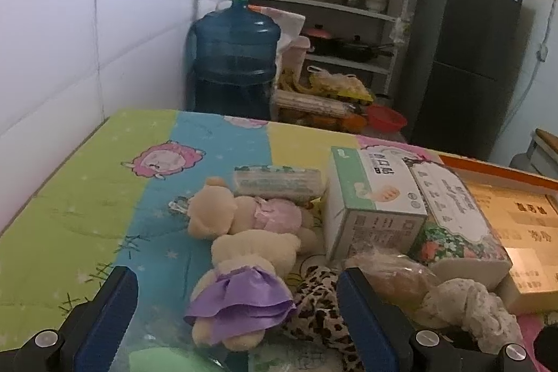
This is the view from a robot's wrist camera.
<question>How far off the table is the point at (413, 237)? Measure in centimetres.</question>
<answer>4.5 centimetres.</answer>
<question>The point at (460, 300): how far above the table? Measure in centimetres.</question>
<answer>5.0 centimetres.</answer>
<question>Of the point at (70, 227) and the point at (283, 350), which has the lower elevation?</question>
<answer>The point at (70, 227).</answer>
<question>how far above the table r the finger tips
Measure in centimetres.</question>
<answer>9.1 centimetres.</answer>
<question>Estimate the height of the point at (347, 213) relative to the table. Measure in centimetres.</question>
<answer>5.9 centimetres.</answer>
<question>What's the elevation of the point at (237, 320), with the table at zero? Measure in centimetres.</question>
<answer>4.8 centimetres.</answer>
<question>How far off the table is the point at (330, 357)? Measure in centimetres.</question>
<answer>2.1 centimetres.</answer>
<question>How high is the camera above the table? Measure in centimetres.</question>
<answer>19.5 centimetres.</answer>
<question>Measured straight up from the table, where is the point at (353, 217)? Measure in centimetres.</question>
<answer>5.8 centimetres.</answer>
